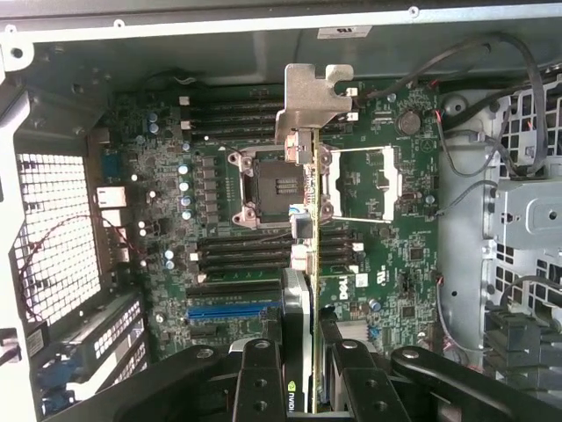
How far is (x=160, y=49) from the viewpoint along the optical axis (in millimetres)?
218

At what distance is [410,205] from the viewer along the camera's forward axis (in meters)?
0.323

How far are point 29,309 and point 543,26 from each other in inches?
13.42

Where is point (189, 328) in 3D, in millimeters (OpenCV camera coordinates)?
(-89, 110, 337)

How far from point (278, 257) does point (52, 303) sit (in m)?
0.180

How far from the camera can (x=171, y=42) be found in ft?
0.681

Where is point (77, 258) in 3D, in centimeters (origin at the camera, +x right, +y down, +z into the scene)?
(-15.4, 3.3, 26.1)

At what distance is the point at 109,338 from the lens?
25.9cm

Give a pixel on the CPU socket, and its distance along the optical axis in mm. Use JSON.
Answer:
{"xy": [277, 185], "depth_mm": 317}

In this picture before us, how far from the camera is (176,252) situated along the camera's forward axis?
32.6 cm

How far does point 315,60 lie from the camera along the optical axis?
0.253 m

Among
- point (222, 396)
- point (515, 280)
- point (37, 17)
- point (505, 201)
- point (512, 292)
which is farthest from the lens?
point (512, 292)

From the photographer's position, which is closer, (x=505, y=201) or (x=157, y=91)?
(x=505, y=201)

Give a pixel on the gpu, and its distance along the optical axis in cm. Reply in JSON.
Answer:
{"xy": [299, 303], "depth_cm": 14.2}

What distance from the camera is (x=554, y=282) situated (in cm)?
27.3

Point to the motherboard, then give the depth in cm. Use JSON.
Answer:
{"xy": [391, 264], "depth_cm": 33.3}

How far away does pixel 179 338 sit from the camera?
0.339 metres

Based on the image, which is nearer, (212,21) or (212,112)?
(212,21)

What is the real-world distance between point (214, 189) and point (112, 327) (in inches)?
5.52

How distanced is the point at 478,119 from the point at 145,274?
0.355 m
